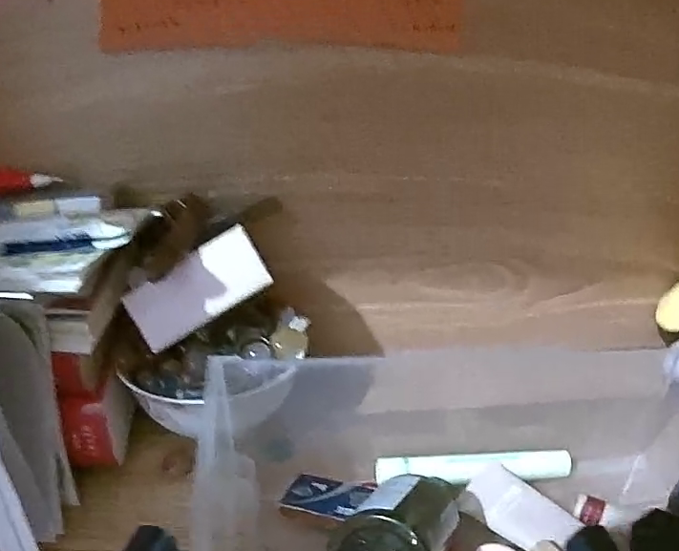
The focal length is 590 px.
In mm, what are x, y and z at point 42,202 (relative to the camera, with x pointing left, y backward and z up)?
(160, -289, 45)

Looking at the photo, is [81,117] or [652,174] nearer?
[81,117]

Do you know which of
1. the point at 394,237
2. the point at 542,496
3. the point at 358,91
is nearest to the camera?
the point at 542,496

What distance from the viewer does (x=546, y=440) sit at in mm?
305

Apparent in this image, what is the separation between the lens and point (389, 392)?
0.276m

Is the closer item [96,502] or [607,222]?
[96,502]

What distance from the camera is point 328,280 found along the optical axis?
37.7 cm

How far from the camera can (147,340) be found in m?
0.293

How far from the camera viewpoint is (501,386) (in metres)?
0.282

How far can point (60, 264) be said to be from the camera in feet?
0.731

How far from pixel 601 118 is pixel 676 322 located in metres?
0.166

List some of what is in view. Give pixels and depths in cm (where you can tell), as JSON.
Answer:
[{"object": "dark green bottle", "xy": [388, 549], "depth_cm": 19.0}, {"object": "clear plastic bin", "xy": [220, 498]}, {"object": "white-green tube", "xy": [473, 467], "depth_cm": 28.2}]

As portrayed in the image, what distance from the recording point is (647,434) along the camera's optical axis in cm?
31.0

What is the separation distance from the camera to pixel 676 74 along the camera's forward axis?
34.3cm

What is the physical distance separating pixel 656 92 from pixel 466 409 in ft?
0.843

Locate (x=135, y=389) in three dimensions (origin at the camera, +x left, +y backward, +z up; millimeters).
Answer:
(105, -282, -55)

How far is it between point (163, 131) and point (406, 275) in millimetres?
178

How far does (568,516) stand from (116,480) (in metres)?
0.239
